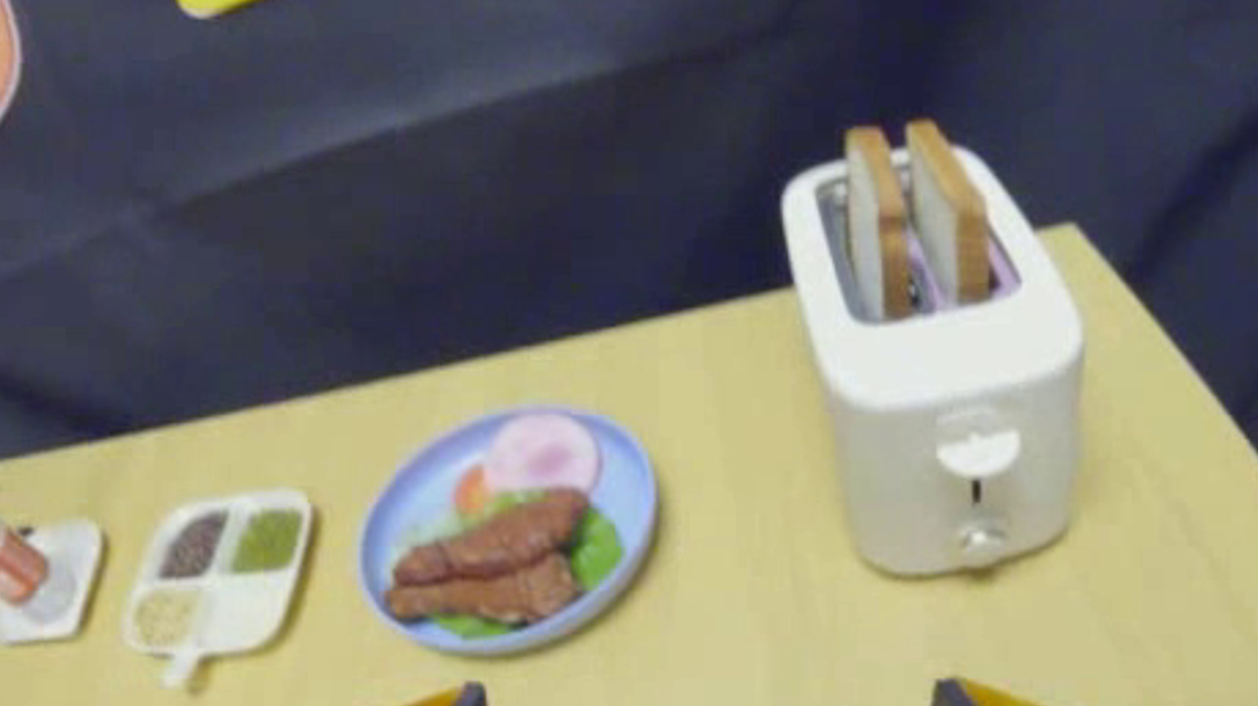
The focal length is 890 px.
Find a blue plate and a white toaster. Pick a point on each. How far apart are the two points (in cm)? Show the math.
Blue plate: pixel (416, 515), depth ≈ 55.1 cm
White toaster: pixel (954, 383), depth ≈ 36.3 cm
Difference in the image plane ≈ 32.5 cm
Depth difference = 55.1 − 36.3 = 18.8 cm
Straight-line distance = √(difference in the image plane² + depth difference²) = √(32.5² + 18.8²) = 37.5 cm
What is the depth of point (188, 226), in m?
0.690
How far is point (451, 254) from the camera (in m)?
0.747
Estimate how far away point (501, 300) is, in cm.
78.0
